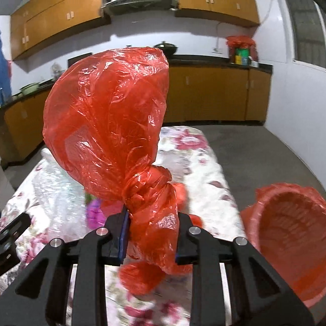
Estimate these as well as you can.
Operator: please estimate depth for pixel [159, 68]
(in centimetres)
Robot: 9.3 centimeters
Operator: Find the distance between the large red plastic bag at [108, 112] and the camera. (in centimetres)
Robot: 8.5 centimeters
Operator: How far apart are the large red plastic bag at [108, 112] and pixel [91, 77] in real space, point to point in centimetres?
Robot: 3.0 centimeters
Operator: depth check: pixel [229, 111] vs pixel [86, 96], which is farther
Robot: pixel [229, 111]
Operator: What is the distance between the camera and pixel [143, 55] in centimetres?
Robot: 9.2 centimeters
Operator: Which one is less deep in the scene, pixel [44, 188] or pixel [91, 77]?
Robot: pixel [91, 77]
